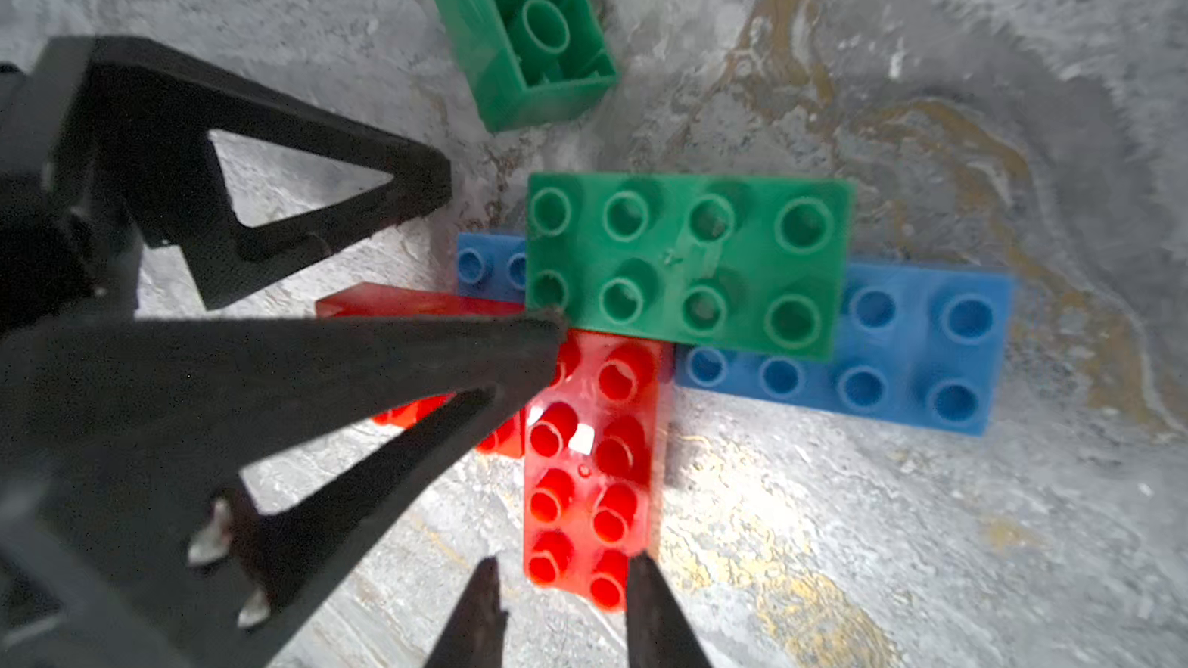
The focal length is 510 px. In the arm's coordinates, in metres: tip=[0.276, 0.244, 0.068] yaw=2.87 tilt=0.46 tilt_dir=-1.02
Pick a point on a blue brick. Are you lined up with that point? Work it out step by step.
Blue brick: at (912, 369)
Going straight down, the gripper lands at: (614, 509)
Gap right in the image ≈ 0.059 m
Gap up in the image ≈ 0.036 m
Image right, in the arm's axes = (cos(yaw), sin(yaw)) = (cos(2.87), sin(2.87)) = (-0.963, 0.268)
Image up, in the arm's axes = (-sin(yaw), cos(yaw)) = (-0.268, -0.963)
Move = gap right * image right + gap up * image up = 0.059 * (-0.963, 0.268) + 0.036 * (-0.268, -0.963) = (-0.066, -0.019) m
Goal = tip + move = (0.276, 0.244) + (-0.066, -0.019) = (0.210, 0.225) m
Distance to move = sqrt((-0.066)^2 + (-0.019)^2) = 0.069 m
Lined up (within 0.02 m)? 0.069 >= 0.02, so no
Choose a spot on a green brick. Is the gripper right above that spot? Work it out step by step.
Green brick: at (685, 259)
Going straight down, the gripper lands at: (614, 509)
Gap right in the image ≈ 0.016 m
Gap up in the image ≈ 0.056 m
Image right, in the arm's axes = (cos(yaw), sin(yaw)) = (cos(2.87), sin(2.87)) = (-0.963, 0.268)
Image up, in the arm's axes = (-sin(yaw), cos(yaw)) = (-0.268, -0.963)
Move = gap right * image right + gap up * image up = 0.016 * (-0.963, 0.268) + 0.056 * (-0.268, -0.963) = (-0.030, -0.050) m
Goal = tip + move = (0.276, 0.244) + (-0.030, -0.050) = (0.246, 0.194) m
Distance to move = sqrt((-0.030)^2 + (-0.050)^2) = 0.058 m
Lined up (within 0.02 m)? 0.058 >= 0.02, so no
